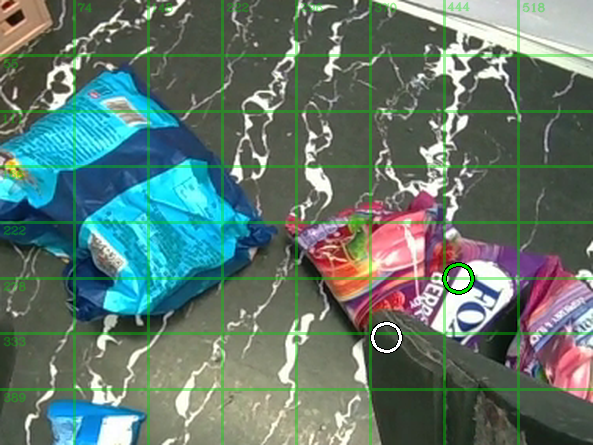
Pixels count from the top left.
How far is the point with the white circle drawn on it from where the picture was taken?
Roughly 13.6 centimetres.
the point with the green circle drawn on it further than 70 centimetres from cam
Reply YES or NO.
NO.
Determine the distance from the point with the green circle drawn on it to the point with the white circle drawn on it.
Roughly 29.0 centimetres.
